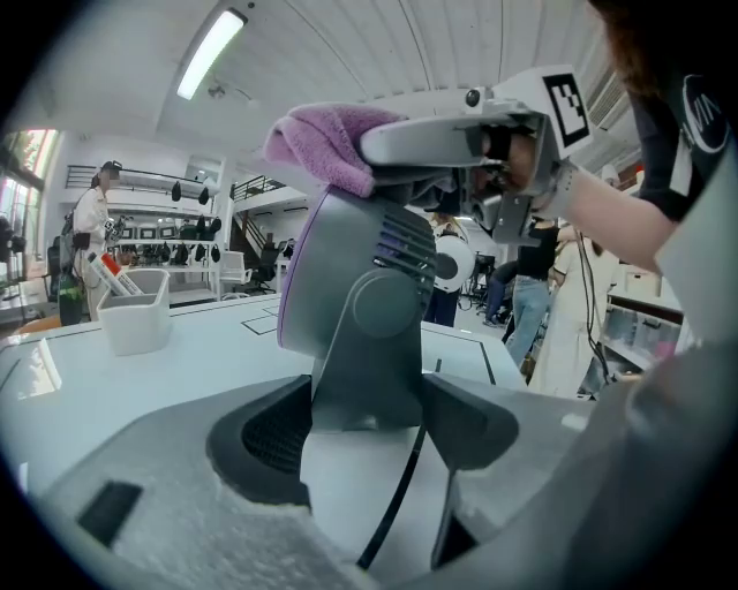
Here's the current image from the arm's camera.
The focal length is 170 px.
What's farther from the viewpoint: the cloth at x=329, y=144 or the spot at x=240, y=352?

spot at x=240, y=352

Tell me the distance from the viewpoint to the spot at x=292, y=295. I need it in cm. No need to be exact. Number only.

9

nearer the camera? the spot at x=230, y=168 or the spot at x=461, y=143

spot at x=461, y=143

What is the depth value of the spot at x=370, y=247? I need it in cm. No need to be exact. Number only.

9

